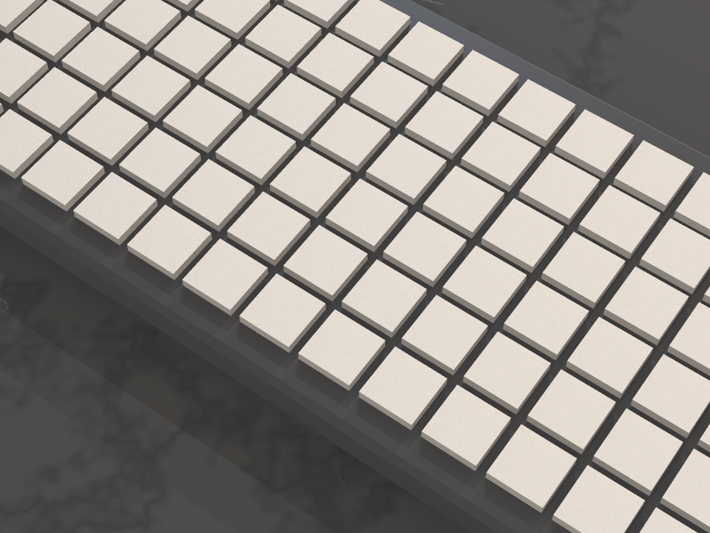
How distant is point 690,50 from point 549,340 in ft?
0.41

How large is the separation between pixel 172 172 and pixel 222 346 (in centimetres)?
5.6

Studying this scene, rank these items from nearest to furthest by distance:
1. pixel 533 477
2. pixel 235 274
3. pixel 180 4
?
pixel 533 477 < pixel 235 274 < pixel 180 4

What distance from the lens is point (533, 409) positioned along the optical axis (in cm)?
36.6

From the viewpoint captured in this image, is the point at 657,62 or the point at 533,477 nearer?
the point at 533,477

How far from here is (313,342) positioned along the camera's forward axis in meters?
0.38

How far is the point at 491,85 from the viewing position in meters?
0.42

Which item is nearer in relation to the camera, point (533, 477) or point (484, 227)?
point (533, 477)

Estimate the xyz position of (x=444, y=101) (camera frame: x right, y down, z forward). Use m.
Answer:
(0.025, -0.047, 0.419)

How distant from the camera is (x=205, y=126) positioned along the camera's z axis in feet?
1.36

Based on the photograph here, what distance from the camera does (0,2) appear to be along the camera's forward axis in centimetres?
43.9

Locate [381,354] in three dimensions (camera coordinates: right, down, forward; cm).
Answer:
(0.7, 2.3, 37.8)

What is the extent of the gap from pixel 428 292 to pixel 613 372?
0.173 ft

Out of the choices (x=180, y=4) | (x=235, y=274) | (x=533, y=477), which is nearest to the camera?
(x=533, y=477)

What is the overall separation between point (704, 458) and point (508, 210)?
8.6cm

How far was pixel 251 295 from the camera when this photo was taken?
387mm

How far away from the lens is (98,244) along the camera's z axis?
1.298 feet

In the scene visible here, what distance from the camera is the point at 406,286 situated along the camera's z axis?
0.39 metres

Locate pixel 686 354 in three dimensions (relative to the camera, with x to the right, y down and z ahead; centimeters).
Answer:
(8.5, 2.2, 37.5)

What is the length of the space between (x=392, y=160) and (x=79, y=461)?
0.386ft

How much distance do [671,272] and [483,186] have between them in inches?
2.19

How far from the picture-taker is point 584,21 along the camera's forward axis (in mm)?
458
